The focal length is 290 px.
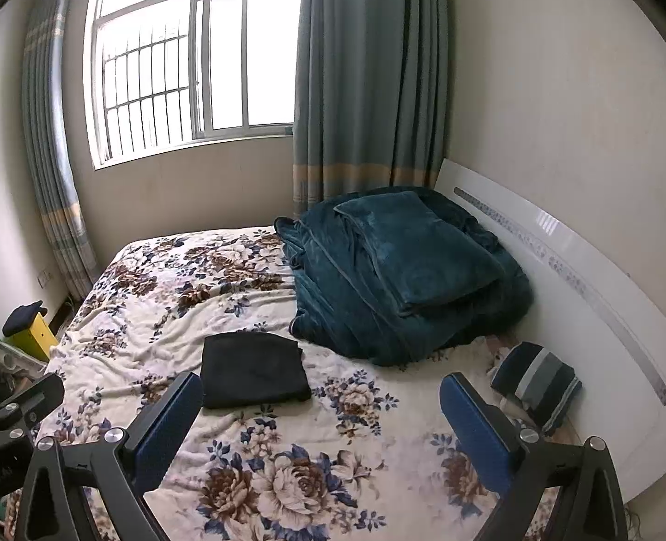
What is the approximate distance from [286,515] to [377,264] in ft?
2.289

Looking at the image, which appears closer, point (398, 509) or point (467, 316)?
point (398, 509)

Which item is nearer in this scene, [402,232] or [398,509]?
[398,509]

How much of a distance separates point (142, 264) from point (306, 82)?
1115mm

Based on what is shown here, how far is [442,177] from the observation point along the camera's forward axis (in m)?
1.381

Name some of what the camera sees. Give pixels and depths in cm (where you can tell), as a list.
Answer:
- white headboard (576, 278)
- striped folded garment (537, 382): 56.0 cm
- window (193, 70)

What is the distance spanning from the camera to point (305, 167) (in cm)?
134.7

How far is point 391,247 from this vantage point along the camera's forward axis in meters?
0.853

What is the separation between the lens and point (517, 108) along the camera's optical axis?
2.658 ft

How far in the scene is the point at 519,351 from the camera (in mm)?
649

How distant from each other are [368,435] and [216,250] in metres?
0.958

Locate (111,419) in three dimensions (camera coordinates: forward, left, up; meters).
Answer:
(0.477, 0.551, -0.360)

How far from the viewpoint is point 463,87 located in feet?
3.630

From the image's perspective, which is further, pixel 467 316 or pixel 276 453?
pixel 467 316

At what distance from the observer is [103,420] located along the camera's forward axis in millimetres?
467

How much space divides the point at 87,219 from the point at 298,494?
1893mm

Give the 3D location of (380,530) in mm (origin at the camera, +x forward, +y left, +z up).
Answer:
(364, -98, -483)

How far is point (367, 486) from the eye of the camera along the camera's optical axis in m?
0.450
